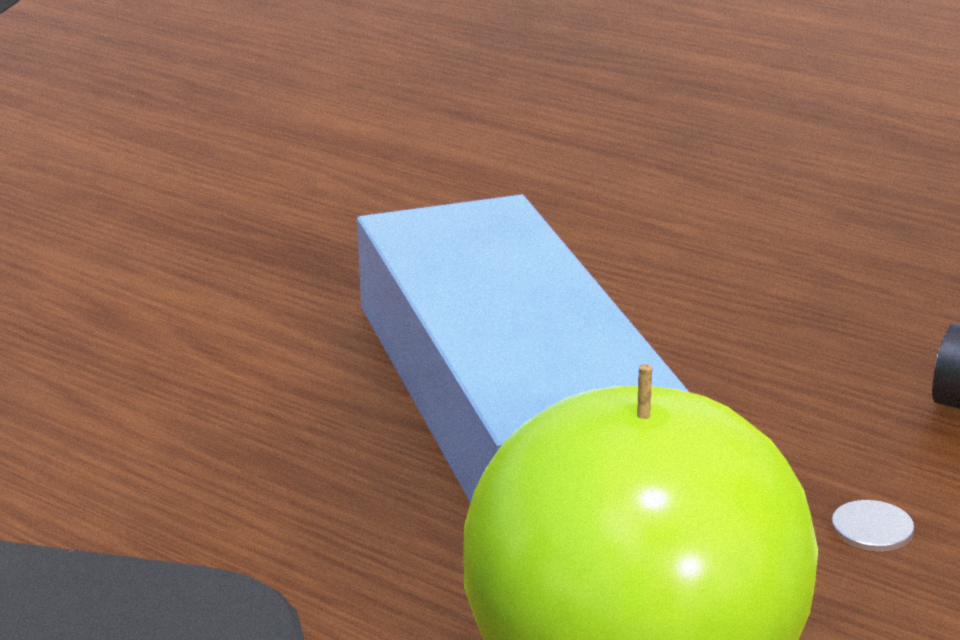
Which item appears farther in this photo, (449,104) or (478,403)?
(449,104)

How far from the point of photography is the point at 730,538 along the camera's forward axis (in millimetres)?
312

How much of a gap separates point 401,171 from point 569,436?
0.280 meters

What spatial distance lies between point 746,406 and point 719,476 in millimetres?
139

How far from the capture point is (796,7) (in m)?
0.747

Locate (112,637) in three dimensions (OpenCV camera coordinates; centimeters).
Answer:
(-7.3, 6.3, 35.4)

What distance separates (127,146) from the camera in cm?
61.5

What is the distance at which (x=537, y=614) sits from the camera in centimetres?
31.5

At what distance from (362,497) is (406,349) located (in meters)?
0.052

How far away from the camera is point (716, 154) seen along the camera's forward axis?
60.3 cm

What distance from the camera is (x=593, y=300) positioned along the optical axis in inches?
17.44

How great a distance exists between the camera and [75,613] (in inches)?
14.24

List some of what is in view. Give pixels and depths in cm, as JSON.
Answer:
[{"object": "coin", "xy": [872, 525], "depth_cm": 40.1}]

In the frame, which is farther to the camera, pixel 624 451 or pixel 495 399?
pixel 495 399

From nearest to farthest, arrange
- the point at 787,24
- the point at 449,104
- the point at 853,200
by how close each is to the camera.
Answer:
1. the point at 853,200
2. the point at 449,104
3. the point at 787,24

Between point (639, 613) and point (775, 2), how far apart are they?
49.2 centimetres

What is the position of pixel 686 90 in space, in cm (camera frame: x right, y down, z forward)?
(7.7, -8.5, 65.9)

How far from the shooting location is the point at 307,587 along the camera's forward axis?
1.265ft
